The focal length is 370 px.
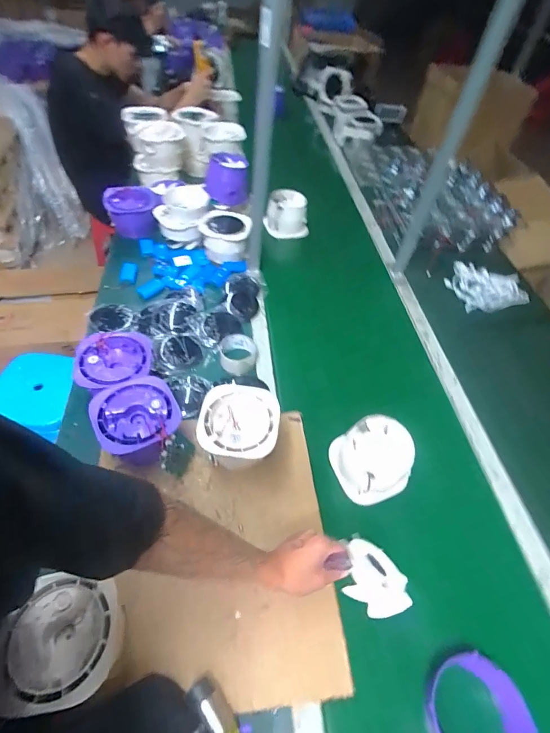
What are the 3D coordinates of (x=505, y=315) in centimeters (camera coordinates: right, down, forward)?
(64.8, -14.3, 104.4)

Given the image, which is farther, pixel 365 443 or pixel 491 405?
pixel 491 405

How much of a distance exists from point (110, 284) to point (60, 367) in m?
0.393

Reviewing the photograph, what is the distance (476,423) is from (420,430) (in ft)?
0.429

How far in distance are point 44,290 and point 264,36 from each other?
1.406m

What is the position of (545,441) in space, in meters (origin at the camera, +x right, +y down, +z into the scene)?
(0.639, 0.177, 0.879)

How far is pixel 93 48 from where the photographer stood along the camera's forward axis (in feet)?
4.182

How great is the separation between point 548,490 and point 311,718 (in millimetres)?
687

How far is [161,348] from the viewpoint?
87.0cm

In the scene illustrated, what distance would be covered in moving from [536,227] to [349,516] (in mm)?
1991

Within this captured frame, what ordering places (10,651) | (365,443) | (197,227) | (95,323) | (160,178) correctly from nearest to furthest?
1. (10,651)
2. (365,443)
3. (95,323)
4. (197,227)
5. (160,178)

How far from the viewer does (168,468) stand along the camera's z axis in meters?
0.649

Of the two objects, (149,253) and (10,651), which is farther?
(149,253)

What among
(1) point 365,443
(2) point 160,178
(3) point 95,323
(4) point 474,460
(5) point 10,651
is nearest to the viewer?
(5) point 10,651

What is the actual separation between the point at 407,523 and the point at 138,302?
2.805 feet

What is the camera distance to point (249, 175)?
1.099 metres

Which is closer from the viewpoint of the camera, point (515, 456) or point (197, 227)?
point (515, 456)

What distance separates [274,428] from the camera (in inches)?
25.94

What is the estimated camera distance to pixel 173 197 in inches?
41.96

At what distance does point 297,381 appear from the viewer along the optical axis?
46.02 inches

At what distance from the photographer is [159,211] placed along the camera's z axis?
3.618 ft

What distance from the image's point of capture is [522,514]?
0.720m

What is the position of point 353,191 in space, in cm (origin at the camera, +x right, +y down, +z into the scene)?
(38.2, -85.6, 182.0)
